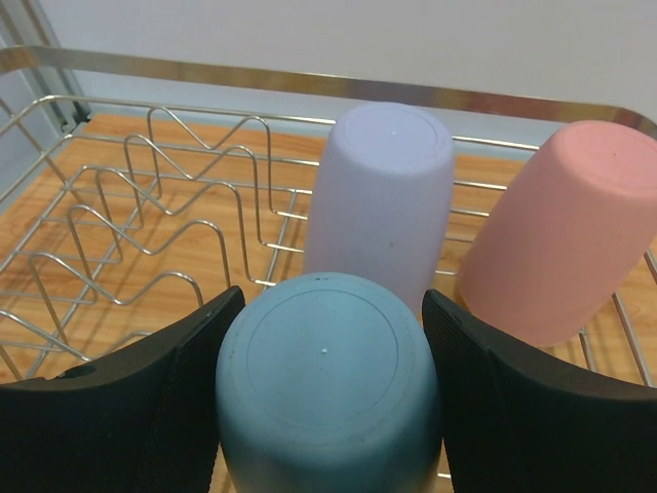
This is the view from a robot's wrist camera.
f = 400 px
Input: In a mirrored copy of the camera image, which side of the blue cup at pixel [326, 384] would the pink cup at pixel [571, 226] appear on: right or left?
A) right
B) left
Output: B
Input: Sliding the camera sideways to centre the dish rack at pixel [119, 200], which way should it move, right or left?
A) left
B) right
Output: A
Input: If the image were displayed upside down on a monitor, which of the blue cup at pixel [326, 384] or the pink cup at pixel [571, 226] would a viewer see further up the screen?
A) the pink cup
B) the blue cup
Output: B
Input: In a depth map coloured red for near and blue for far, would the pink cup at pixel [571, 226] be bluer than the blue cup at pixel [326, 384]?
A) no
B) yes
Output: B
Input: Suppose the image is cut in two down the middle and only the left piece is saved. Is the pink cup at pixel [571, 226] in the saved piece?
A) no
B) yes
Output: A
